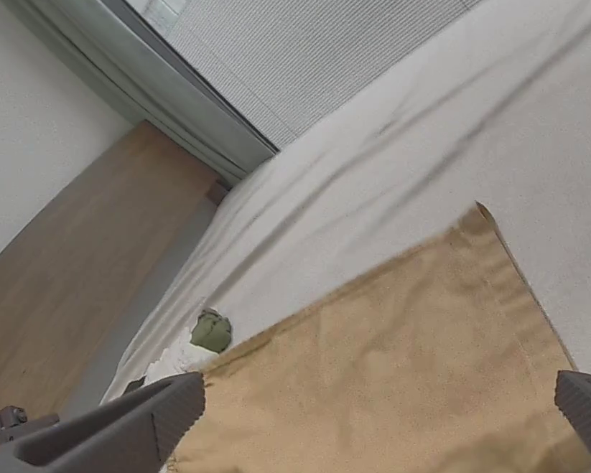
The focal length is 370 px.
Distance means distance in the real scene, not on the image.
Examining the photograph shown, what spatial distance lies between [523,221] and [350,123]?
0.67 meters

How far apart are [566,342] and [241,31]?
1338 mm

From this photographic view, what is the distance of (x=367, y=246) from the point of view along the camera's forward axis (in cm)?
43.2

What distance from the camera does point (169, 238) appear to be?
132.5 centimetres

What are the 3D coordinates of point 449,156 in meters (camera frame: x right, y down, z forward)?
(0.179, -0.092, 0.403)

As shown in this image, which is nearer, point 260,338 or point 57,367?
point 260,338

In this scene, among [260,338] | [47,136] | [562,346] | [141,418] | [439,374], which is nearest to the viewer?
[141,418]

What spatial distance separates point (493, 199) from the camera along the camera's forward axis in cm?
30.0

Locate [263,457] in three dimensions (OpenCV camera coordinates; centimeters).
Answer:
(-3.3, 18.7, 30.1)

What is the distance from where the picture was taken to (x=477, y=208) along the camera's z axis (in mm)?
293

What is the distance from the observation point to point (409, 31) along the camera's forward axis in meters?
0.99

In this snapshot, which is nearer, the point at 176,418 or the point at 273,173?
the point at 176,418

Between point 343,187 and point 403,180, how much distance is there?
16.2 centimetres

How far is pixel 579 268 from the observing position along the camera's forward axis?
19.4cm

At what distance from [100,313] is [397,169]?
1003 millimetres

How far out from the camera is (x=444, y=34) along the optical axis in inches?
31.04

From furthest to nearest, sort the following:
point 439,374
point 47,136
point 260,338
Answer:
point 47,136 > point 260,338 > point 439,374

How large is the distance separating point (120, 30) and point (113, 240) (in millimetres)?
735

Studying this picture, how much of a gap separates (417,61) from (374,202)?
1.697 ft

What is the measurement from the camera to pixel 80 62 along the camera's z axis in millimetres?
1332

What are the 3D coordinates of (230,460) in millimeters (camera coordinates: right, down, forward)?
(-64, 198, 315)

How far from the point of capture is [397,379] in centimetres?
26.3

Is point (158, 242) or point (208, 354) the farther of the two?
point (158, 242)
